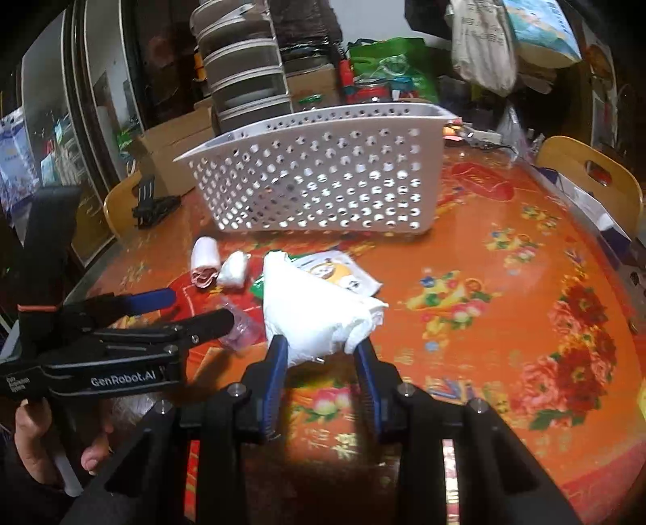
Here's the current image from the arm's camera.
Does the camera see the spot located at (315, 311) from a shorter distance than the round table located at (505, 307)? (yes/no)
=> yes
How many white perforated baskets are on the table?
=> There is one white perforated basket on the table.
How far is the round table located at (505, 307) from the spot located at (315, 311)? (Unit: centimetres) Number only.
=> 15.4
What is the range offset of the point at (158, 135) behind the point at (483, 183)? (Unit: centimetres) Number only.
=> 9.5
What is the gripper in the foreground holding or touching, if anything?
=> A white cloth-like item
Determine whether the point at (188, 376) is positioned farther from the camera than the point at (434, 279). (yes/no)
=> no
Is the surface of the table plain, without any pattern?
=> No, it is patterned.
